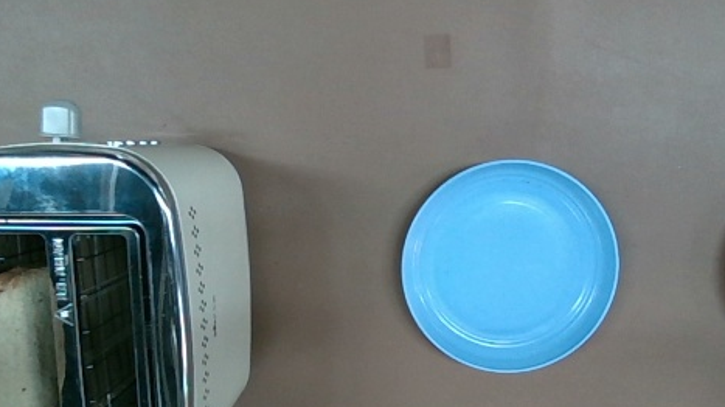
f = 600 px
Say which is nearer to the lens: the blue plate or the toaster. Reply in plain English.
The toaster is closer.

how wide the blue plate is? Roughly is fine. Reply in plain English.
Close to 0.20 meters.

